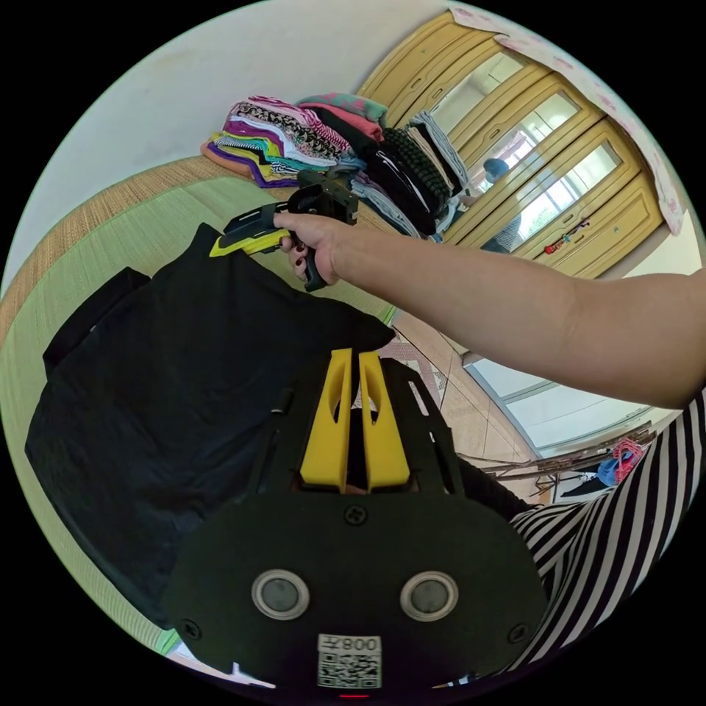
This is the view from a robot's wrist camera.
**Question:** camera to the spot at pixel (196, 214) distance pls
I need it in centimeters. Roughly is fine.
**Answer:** 31cm

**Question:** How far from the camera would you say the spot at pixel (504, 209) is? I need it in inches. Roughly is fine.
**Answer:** 32in

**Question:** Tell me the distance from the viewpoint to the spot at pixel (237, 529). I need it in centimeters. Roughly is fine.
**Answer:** 4cm

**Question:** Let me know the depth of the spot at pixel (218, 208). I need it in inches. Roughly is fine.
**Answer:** 14in

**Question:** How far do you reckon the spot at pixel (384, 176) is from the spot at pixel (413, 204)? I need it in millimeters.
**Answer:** 174mm

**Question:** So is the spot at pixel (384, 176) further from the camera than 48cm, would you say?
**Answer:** Yes

